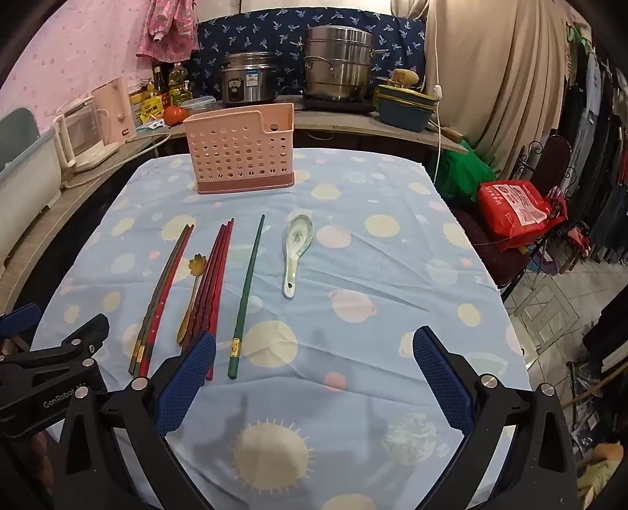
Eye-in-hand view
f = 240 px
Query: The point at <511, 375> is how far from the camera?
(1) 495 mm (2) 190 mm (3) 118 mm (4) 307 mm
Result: (2) 190 mm
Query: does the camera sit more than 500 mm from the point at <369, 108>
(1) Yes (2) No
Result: (1) Yes
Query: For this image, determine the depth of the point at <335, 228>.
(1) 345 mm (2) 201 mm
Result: (1) 345 mm
